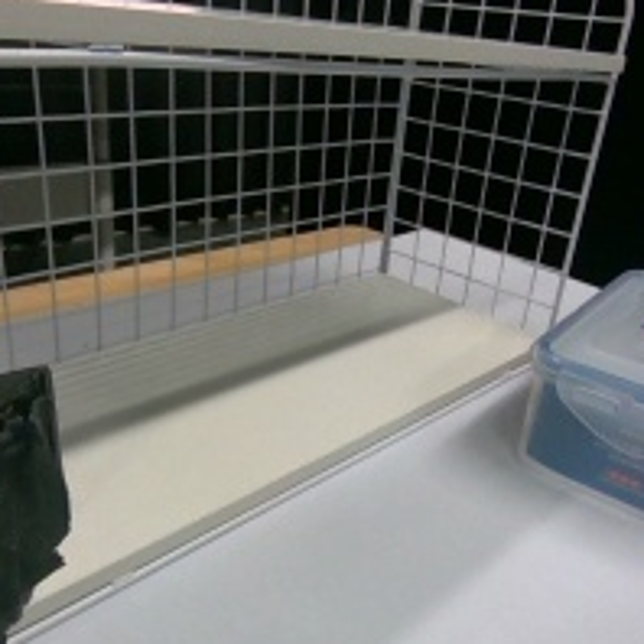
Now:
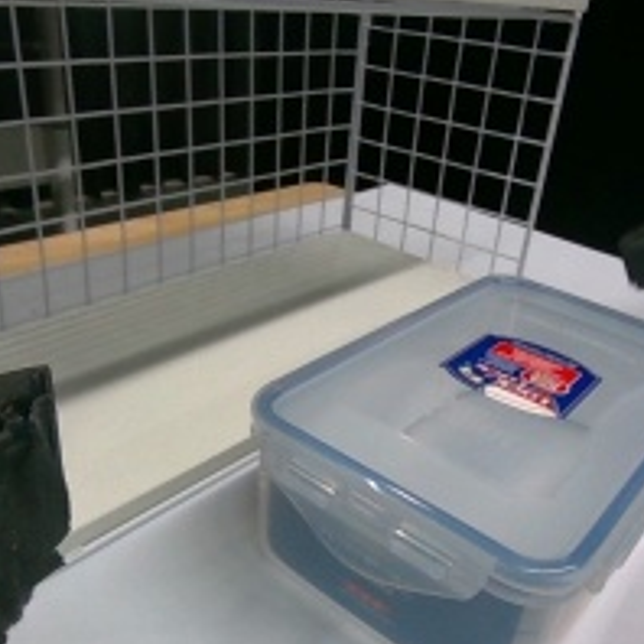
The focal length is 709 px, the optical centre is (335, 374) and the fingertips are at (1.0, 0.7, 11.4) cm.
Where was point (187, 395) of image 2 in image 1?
[233, 428]
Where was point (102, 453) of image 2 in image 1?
[153, 482]
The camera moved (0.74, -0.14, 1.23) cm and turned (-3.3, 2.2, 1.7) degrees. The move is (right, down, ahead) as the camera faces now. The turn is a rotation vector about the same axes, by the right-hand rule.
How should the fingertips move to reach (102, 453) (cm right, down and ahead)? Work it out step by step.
Same point in image 1: (153, 482)
Lens distortion: small
Corrected for the turn = (153, 482) rotated by (3.3, -2.2, -1.7) degrees = (128, 447)
Disparity in x = 128 - 102 = 26 px
Pixels from centre = 128 - 335 = -207 px
Depth = (focal length × move right - pixels from centre × move ahead) / disparity = (709 × 0.74 - (-207) × 1.23) / 26 = (524.66 - (-254.61)) / 26 = 779.27 / 26 = 30.0 cm
Right of the camera = (x - centre x) × depth / focal length = (102 - 335) × 30.0 / 709 = -9.9 cm
Down from the camera = (y - centre y) × depth / focal length = (453 - 374) × 30.0 / 709 = 3.3 cm
Offset = (right, down, depth) - fingertips = (-9.9, 3.3, 30.0) - (1.0, 0.7, 11.4) = (-10.9, 2.6, 18.6) cm
Between the fingers? no
